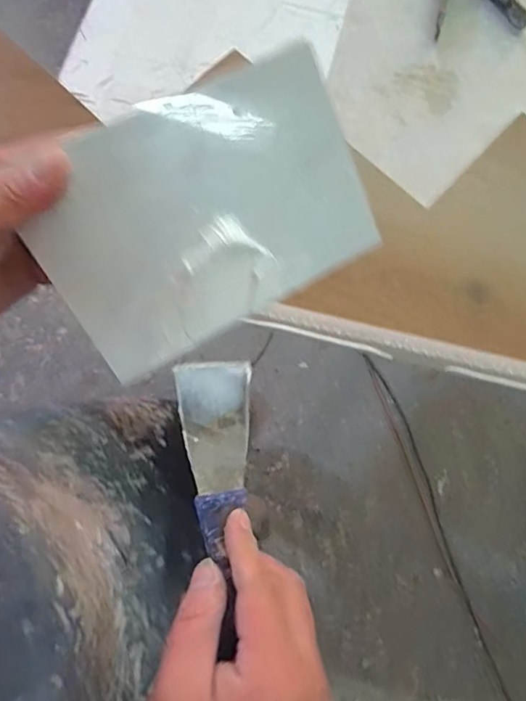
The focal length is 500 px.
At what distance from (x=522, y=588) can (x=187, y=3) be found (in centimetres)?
143.9

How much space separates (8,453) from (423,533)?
1.103 m

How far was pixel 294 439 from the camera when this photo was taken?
4.553 feet

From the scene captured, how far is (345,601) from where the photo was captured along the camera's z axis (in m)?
1.317

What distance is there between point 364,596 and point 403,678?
20.3 cm

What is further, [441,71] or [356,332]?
[441,71]

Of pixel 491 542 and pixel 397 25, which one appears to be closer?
pixel 397 25

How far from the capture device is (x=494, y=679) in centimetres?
126.3

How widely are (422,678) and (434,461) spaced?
1.659 ft

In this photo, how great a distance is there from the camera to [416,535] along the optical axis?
1.317m

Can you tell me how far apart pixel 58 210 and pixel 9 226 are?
0.026m

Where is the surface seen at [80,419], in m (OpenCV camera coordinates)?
(-0.210, 0.075, 0.641)

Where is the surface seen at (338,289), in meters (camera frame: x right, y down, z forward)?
(0.076, -0.062, 0.481)

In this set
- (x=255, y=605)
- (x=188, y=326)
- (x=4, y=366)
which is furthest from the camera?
(x=4, y=366)

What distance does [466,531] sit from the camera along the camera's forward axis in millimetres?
1297

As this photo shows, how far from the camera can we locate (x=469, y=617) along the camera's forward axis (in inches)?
50.67

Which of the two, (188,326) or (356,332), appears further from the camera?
(356,332)

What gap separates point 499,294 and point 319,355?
35.90 inches

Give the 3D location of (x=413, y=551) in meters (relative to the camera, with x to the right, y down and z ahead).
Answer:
(0.395, 0.504, 1.317)

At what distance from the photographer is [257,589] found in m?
0.276

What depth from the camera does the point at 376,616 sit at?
51.63 inches

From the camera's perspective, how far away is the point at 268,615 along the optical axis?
0.267 metres

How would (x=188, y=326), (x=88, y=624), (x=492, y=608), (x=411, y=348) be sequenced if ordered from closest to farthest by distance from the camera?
(x=188, y=326)
(x=88, y=624)
(x=411, y=348)
(x=492, y=608)
